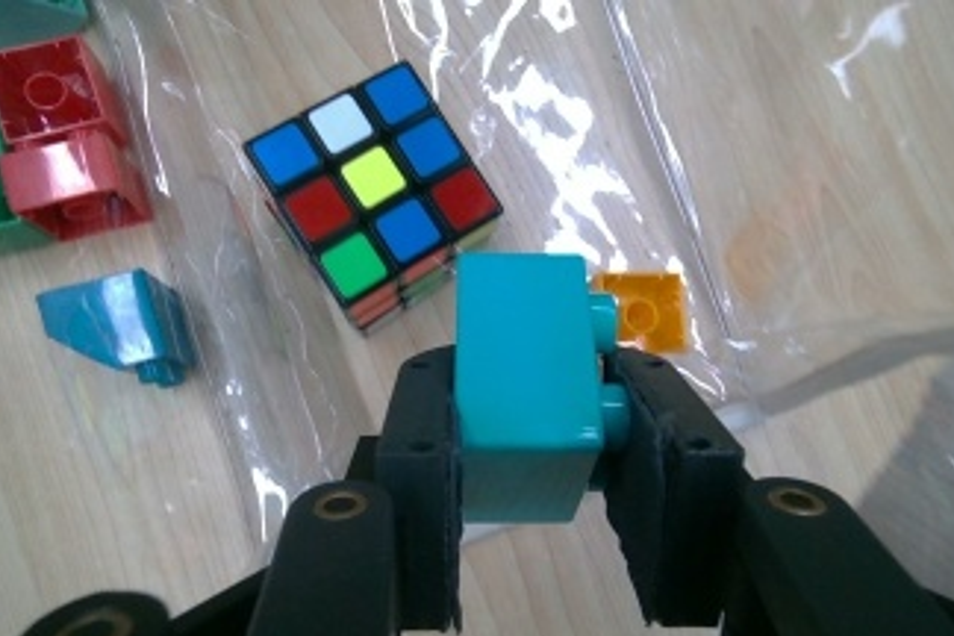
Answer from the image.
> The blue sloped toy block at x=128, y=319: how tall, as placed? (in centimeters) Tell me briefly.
It stands 3.2 cm high.
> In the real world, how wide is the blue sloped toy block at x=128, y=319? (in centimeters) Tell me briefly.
Just about 2.9 cm.
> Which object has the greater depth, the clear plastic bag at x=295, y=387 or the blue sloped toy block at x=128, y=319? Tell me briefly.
The clear plastic bag is further away.
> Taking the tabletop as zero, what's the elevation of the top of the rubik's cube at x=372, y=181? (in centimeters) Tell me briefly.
Its top is 5.9 cm up.
